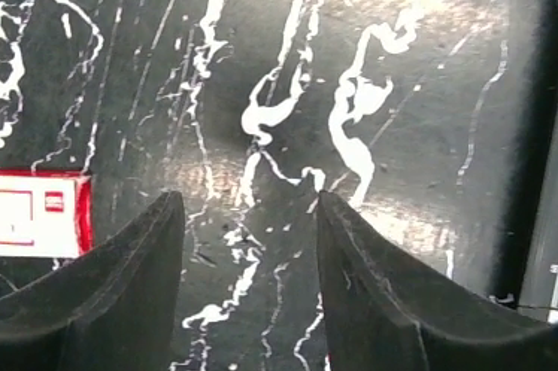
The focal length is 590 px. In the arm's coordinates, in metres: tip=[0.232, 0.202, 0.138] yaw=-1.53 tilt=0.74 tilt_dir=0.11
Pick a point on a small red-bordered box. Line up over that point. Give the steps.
Small red-bordered box: pixel (0, 213)
Where the gripper would land: (267, 138)
Offset right in the picture: about -0.124 m
Offset up in the picture: about -0.036 m
Picture right, in the arm's axes = (cos(yaw), sin(yaw)) = (cos(-1.53), sin(-1.53)) = (0.041, -0.999)
Picture up, in the arm's axes = (-sin(yaw), cos(yaw)) = (0.999, 0.041)
Move = offset right * picture right + offset up * picture up = -0.124 * (0.041, -0.999) + (-0.036) * (0.999, 0.041) = (-0.041, 0.122) m
Goal = tip + move = (0.232, 0.202) + (-0.041, 0.122) = (0.191, 0.324) m
Distance to move = sqrt((-0.041)^2 + 0.122^2) = 0.129 m
Lined up to begin with (within 0.02 m)? 0.129 >= 0.02, so no
